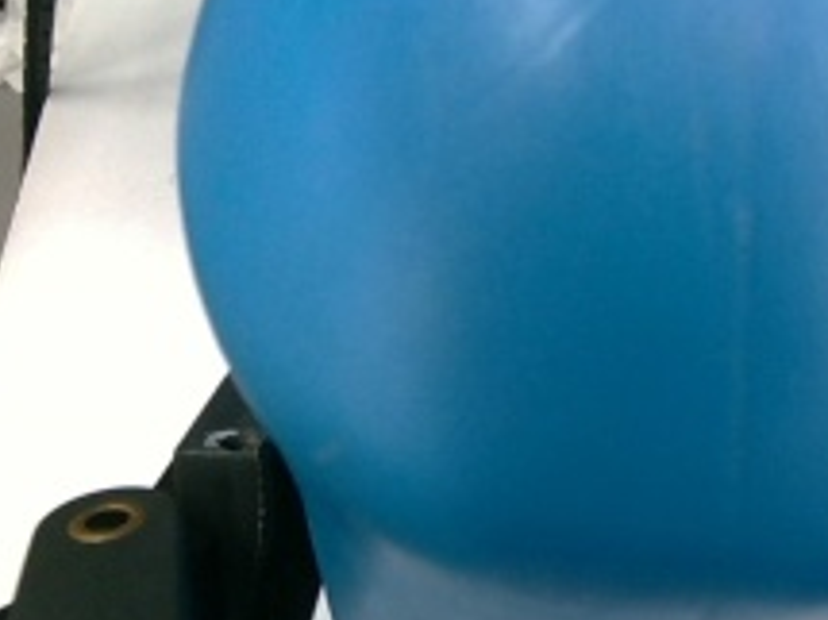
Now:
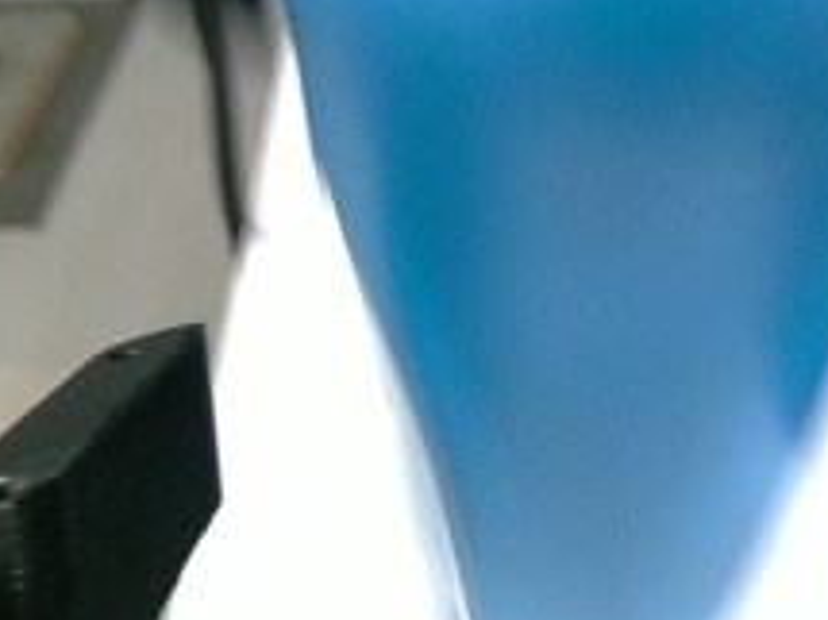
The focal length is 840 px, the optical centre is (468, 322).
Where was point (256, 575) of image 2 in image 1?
[56, 399]
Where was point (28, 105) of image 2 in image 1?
out of view
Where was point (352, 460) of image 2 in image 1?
[161, 286]
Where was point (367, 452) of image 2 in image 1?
[177, 276]
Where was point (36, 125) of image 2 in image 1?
out of view
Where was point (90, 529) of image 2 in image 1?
on the gripper
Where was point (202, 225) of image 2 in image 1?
hidden
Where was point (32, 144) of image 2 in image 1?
out of view
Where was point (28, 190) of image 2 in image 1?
out of view
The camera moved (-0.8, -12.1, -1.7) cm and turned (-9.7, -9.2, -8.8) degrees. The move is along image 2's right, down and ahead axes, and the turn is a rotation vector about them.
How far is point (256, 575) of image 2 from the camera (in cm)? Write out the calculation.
In image 1: (56, 399)
Lens distortion: small
Without the rotation = (56, 399) rotated by (9.7, 9.2, 8.8) degrees = (215, 206)
Disparity in y = 206 - 575 = -369 px
Pixels from centre = 206 - 322 = -116 px
Depth = (focal length · move down - pixels from centre · move ahead) / disparity = (840 · (-12.1) - (-116) · (-1.7)) / (-369) = (-10164 - 197.2) / (-369) = -10361.2 / (-369) = 28.1 cm
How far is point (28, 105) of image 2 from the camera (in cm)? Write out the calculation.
In image 1: out of view, so can't triangulate
Depth ≈ 145.2 cm
